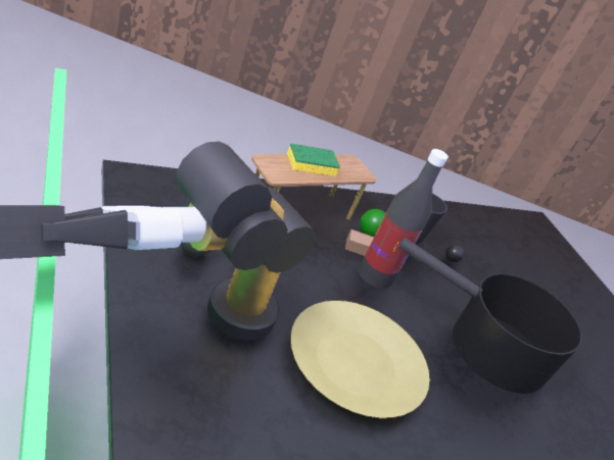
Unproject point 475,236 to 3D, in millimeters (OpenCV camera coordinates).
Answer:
(412, 15, 1552)

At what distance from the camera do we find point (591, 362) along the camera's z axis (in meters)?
1.30

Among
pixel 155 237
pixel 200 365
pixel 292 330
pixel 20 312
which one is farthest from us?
pixel 20 312

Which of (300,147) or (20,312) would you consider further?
(20,312)

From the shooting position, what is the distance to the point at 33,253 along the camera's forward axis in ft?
2.20

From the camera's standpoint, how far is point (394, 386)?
1.06 metres

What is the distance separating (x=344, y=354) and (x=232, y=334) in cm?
20.1

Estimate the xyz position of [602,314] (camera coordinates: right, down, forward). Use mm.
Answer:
(672, 193, 1459)

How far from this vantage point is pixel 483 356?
114.1 cm

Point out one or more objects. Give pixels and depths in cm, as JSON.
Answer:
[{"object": "sponge", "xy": [313, 160], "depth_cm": 129.7}, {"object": "plate", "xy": [360, 359], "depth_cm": 108.5}, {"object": "block", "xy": [0, 232], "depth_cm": 64.8}, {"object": "bottle", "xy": [400, 225], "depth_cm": 117.6}]

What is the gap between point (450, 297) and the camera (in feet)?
4.33

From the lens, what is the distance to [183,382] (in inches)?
36.60

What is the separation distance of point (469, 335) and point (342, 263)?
0.28 m

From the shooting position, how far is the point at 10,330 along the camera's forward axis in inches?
73.27

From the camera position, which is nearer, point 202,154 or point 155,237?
point 155,237

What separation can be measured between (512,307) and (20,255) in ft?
3.16

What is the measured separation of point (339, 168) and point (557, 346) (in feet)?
1.83

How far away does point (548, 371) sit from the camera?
3.700 ft
